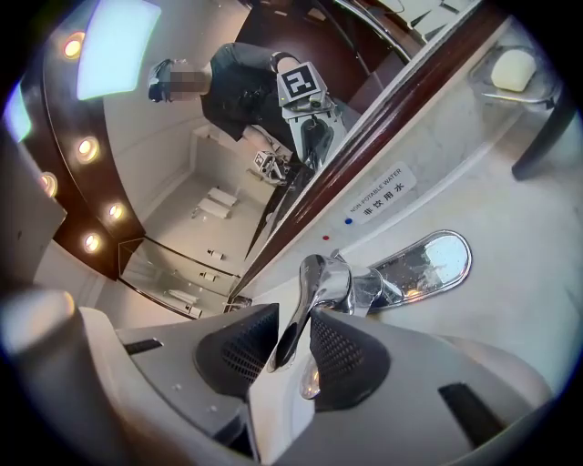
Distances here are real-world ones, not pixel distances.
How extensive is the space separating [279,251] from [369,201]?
19.0 centimetres

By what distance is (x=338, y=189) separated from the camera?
150 mm

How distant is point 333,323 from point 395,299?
114 mm

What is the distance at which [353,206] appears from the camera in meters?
0.171

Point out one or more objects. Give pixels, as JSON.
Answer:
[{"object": "faucet lever", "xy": [314, 278]}]

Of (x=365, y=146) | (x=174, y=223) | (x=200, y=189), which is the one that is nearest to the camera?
(x=365, y=146)

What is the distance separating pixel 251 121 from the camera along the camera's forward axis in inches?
22.58

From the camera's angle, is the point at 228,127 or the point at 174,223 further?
the point at 174,223

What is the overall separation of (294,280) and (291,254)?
13.7 centimetres

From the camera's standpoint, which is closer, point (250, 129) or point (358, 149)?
point (358, 149)

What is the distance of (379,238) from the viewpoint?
19.3 cm

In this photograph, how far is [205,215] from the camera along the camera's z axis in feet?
4.408

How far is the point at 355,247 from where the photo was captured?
0.752 ft

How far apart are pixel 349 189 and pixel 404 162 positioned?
0.230ft

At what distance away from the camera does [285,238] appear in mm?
243

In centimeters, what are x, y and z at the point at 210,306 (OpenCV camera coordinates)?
(-83.1, 68.8, 115.1)

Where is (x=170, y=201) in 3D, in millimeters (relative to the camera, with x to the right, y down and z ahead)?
(-1383, -402, 1193)

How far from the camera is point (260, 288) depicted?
0.532 meters
